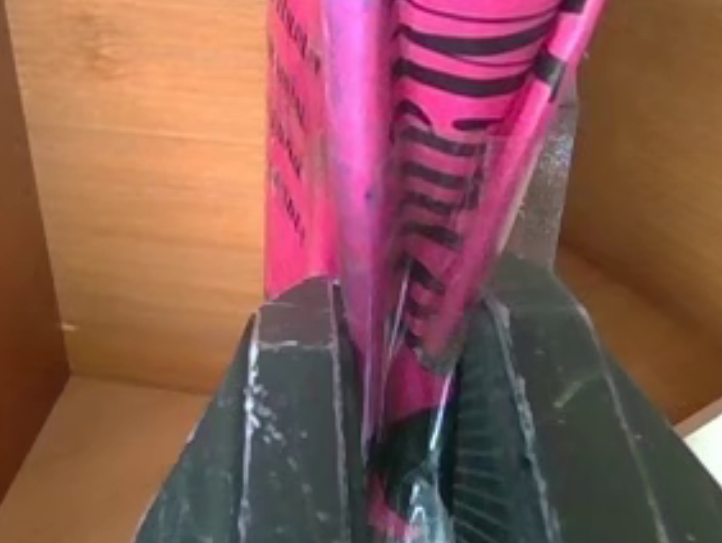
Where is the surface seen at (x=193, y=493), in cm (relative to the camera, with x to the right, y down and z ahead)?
(-1.1, 1.4, 6.6)

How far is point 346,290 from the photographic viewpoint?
78 mm

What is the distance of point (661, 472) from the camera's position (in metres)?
0.067

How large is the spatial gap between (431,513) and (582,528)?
0.081 ft

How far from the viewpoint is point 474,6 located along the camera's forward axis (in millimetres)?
63

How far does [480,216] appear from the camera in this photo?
0.240ft

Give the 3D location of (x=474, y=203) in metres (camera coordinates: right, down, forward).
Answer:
(0.008, -0.005, 0.072)

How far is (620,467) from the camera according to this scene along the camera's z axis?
2.61 inches

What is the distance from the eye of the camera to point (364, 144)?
0.229 feet

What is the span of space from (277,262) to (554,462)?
6.0cm

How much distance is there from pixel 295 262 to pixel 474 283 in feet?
0.104

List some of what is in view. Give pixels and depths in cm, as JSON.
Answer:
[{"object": "pink book", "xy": [433, 8], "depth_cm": 6.4}]

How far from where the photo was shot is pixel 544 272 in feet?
0.270

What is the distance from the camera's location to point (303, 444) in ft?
0.221
